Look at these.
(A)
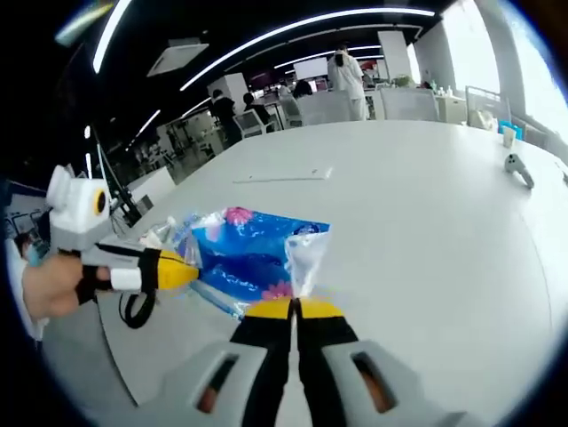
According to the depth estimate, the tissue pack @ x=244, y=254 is 6.5 in from the camera.
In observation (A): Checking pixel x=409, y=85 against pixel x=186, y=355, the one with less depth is pixel x=186, y=355.
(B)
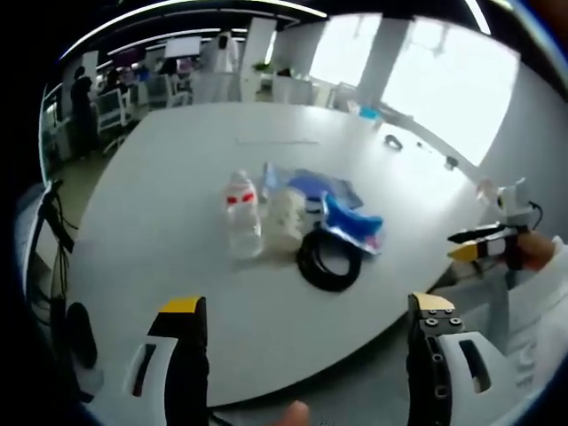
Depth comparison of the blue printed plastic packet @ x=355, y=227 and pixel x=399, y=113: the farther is pixel x=399, y=113.
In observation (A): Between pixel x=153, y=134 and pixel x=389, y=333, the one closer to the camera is pixel x=389, y=333.
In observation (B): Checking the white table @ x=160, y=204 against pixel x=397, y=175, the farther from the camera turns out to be pixel x=397, y=175.
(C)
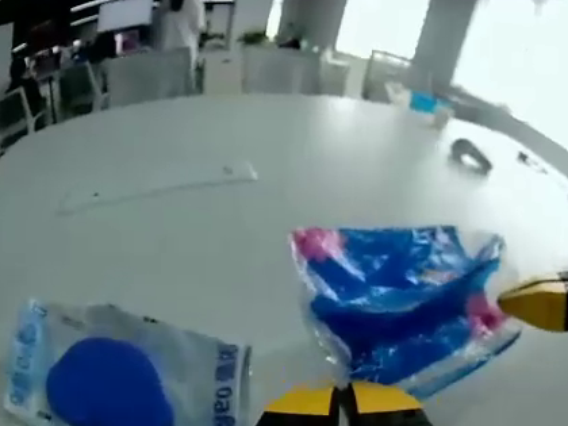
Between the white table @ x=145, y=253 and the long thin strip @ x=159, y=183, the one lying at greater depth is the long thin strip.
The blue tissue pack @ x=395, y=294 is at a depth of 5.3 in.
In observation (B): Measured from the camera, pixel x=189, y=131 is 20.5 in away.
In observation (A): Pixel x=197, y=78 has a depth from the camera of 140.8 in.
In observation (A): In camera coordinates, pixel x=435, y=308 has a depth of 5.4 in.
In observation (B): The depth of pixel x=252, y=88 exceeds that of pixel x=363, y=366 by 90.8 in.
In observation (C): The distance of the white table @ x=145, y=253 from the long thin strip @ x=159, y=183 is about 5.6 in.
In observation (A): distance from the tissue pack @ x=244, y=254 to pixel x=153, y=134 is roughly 238.8 in
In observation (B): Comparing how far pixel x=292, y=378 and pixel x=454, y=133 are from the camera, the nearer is pixel x=292, y=378.
